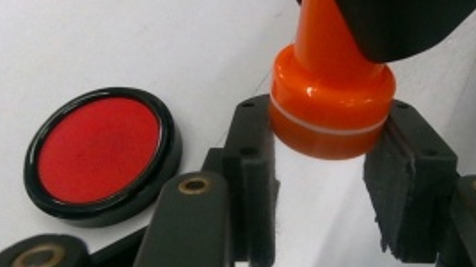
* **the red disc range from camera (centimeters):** 17.1
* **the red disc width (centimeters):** 5.5
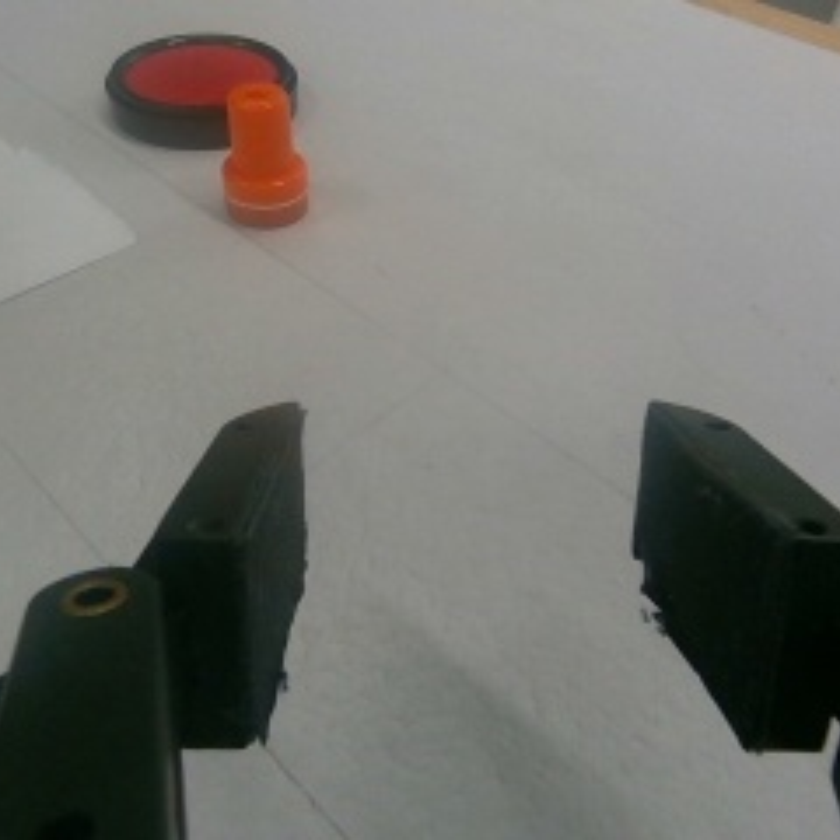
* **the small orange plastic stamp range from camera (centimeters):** 22.4
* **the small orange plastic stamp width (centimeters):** 2.0
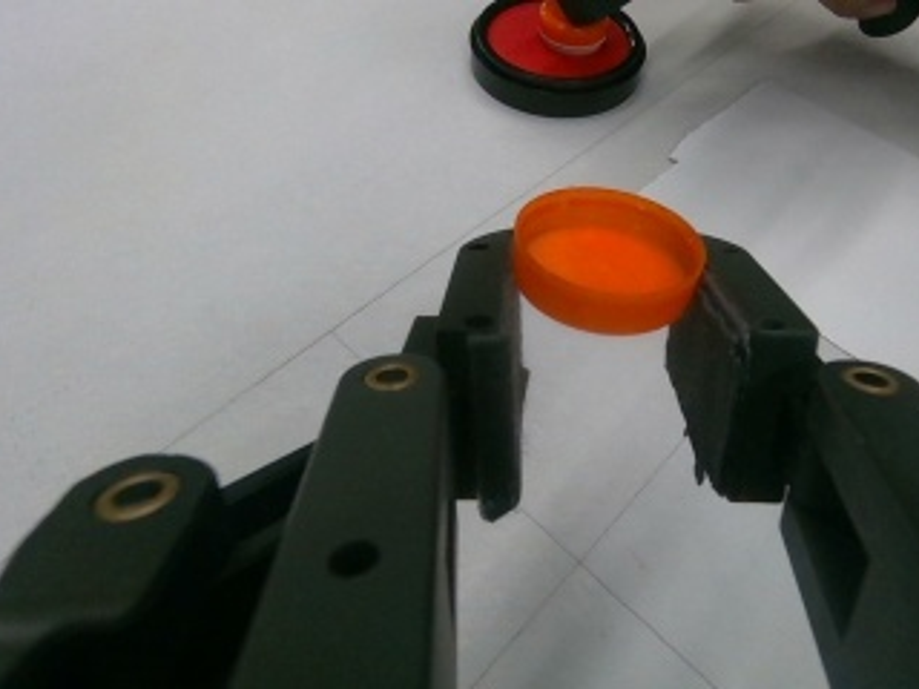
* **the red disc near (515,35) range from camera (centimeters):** 23.9
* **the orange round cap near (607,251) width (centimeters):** 3.2
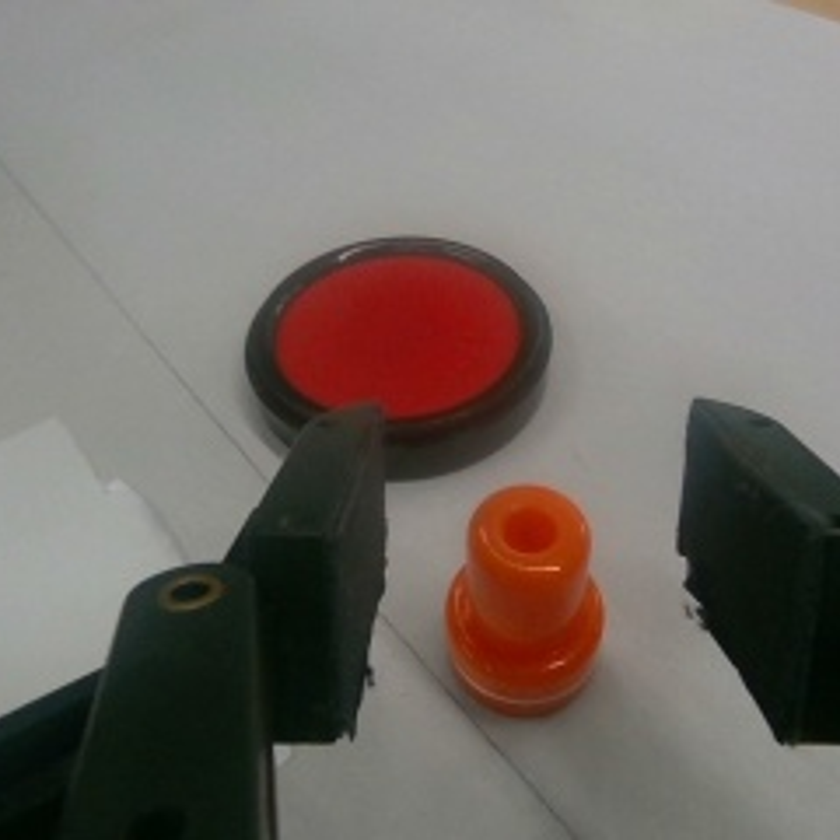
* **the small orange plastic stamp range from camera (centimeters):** 11.1
